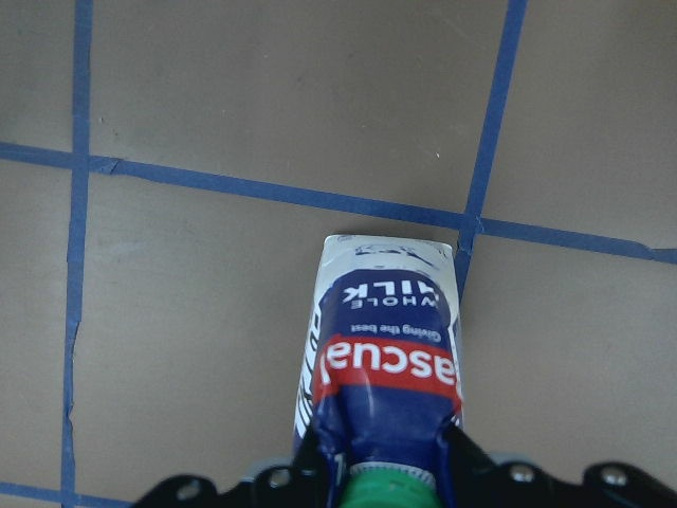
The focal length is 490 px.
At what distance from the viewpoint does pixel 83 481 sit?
342 millimetres

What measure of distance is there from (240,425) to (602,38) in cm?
32.1

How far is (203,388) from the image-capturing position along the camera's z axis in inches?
12.74

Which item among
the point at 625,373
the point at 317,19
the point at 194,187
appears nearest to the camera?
the point at 317,19

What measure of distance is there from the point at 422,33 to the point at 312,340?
0.178m

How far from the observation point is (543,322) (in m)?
0.309

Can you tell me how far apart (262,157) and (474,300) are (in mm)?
156

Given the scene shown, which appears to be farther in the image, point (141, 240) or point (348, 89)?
point (141, 240)

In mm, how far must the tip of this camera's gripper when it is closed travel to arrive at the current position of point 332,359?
27

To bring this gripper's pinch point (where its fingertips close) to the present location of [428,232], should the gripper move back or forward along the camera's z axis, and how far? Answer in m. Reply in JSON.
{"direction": "forward", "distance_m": 0.136}

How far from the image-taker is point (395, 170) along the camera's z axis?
0.289 m

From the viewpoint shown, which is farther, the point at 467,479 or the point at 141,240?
the point at 141,240

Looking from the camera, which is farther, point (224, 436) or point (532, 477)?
point (224, 436)

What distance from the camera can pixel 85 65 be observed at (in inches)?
10.95

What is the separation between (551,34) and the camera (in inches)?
10.63

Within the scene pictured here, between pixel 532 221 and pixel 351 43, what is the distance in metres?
0.147

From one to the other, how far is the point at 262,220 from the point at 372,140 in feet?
0.265

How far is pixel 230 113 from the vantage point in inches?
11.14

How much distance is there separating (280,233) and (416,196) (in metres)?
0.084

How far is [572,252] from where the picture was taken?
0.978ft

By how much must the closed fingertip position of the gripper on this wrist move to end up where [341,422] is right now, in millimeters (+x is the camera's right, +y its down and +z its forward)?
(-12, -9, -17)

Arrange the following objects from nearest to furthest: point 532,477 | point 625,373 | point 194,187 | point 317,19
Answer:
point 532,477
point 317,19
point 194,187
point 625,373

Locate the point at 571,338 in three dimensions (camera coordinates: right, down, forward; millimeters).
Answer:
(146, 53, 311)

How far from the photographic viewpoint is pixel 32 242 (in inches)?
11.92

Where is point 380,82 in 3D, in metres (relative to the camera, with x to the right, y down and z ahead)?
(0.022, -0.097, 0.278)

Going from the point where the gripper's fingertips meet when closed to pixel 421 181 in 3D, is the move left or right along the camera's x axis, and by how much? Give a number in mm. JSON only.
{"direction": "right", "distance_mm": 36}

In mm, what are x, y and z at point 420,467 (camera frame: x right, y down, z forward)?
(22, 58, 135)
